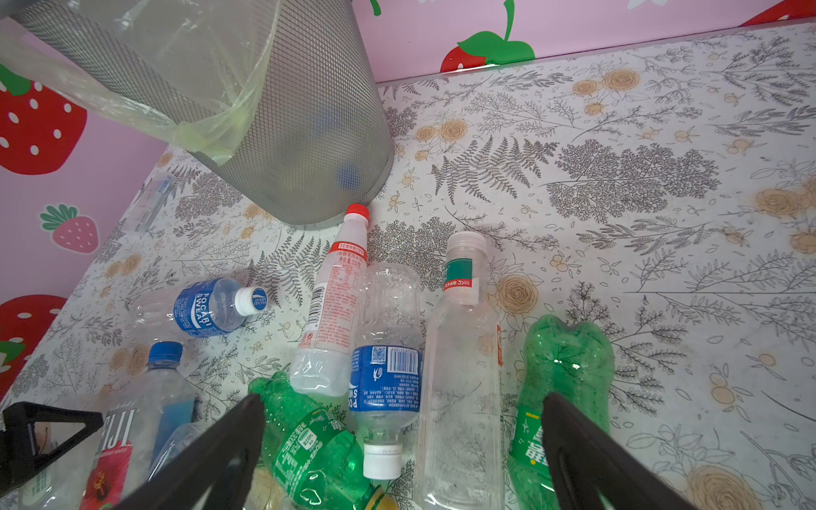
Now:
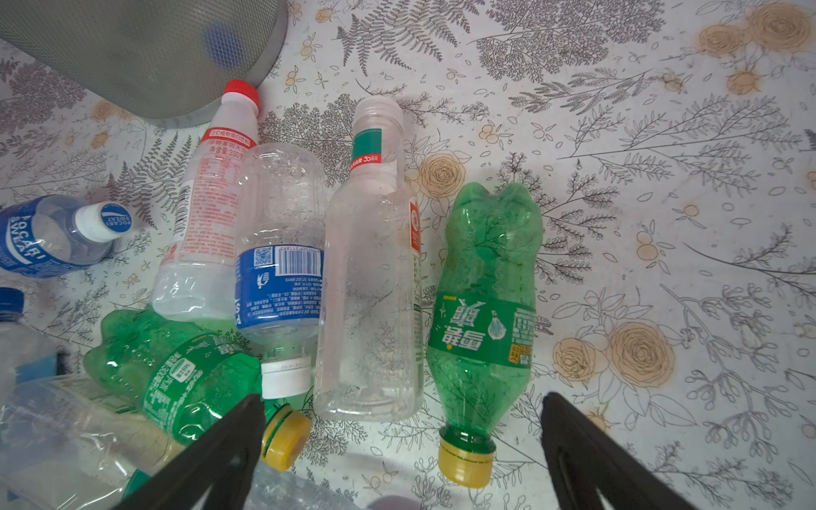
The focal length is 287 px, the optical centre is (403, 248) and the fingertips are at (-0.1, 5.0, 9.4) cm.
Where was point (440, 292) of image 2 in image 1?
[522, 406]
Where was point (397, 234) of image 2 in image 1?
[483, 350]
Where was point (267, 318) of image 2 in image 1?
[378, 407]
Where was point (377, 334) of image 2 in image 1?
[456, 431]
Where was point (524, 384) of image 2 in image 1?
out of view
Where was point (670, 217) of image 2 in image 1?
[744, 363]
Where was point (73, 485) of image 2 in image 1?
out of view
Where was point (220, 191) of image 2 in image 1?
[344, 293]
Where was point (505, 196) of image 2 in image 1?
[580, 331]
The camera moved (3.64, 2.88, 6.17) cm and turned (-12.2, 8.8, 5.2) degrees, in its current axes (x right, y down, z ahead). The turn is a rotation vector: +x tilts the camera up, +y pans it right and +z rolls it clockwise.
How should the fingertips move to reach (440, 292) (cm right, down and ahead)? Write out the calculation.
Same point in image 1: (522, 406)
Lens distortion: small
Corrected for the turn = (522, 406) rotated by (12.2, -8.8, -5.2) degrees = (475, 320)
Disparity in x = 475 − 440 = 35 px
Pixels from centre = 475 − 403 = 72 px
Depth = (focal length × move right − pixels from centre × move ahead) ÷ disparity = (287 × 3.64 − 72 × 6.17) ÷ 35 = (1044.68 − 444.24) ÷ 35 = 600.44 ÷ 35 = 17.2 cm
Right of the camera ≈ 2.2 cm
Down from the camera ≈ 2.4 cm
From the fingertips = (right, down, depth) − fingertips = (2.2, 2.4, 17.2) − (-0.1, 5.0, 9.4) = (2.3, -2.6, 7.8) cm
Between the fingers? no
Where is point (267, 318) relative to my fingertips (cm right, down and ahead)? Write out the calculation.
Same point in image 1: (378, 407)
Lens distortion: small
Corrected for the turn = (378, 407) rotated by (12.2, -8.8, -5.2) degrees = (348, 340)
Disparity in x = 348 − 267 = 81 px
Pixels from centre = 348 − 403 = -55 px
Depth = (focal length × move right − pixels from centre × move ahead) ÷ disparity = (287 × 3.64 − (-55) × 6.17) ÷ 81 = (1044.68 − (-339.35)) ÷ 81 = 1384.03 ÷ 81 = 17.1 cm
Right of the camera ≈ -8.0 cm
Down from the camera ≈ 3.9 cm
From the fingertips = (right, down, depth) − fingertips = (-8.0, 3.9, 17.1) − (-0.1, 5.0, 9.4) = (-7.9, -1.1, 7.7) cm
Between the fingers? no
